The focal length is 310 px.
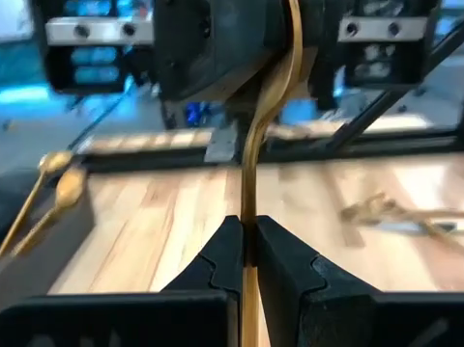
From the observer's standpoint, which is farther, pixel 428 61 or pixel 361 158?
pixel 361 158

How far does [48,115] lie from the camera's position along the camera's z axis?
3.837 m

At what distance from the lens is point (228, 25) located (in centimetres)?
8.7

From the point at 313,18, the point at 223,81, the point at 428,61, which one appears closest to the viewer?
the point at 313,18

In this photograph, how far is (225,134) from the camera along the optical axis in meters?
0.623

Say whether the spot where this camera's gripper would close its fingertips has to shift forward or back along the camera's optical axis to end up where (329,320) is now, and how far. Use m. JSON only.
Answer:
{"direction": "back", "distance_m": 0.061}

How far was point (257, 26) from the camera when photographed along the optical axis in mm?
76

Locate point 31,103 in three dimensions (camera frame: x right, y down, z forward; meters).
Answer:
(-2.731, -0.953, 4.136)

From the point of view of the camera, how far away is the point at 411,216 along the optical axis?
0.400 m

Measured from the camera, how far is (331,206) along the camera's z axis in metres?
0.432

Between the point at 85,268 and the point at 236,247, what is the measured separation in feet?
1.174

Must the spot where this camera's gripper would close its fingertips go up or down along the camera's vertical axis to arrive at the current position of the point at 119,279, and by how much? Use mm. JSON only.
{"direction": "down", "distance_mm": 103}

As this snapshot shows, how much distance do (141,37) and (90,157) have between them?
535 millimetres

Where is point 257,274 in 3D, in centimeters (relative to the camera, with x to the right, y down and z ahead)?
(0.7, 3.0, 9.3)

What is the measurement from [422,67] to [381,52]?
0.067ft

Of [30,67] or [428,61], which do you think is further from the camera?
[30,67]

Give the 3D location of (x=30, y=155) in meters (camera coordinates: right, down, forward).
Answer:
(-1.874, -0.166, 2.823)

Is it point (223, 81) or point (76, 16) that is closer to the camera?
point (223, 81)

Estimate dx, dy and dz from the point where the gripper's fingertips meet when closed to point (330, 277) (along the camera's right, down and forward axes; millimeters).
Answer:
(14, 1, -45)

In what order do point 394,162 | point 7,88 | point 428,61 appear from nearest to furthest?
point 428,61 → point 394,162 → point 7,88

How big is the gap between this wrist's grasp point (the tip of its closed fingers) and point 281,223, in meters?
0.312

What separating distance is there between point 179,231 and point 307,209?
6.98 inches

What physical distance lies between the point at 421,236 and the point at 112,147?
0.575m

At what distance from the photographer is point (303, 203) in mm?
447

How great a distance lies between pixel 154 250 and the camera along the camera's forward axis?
39.1cm

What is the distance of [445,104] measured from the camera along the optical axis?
8.961 ft

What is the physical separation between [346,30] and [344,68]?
0.71 inches
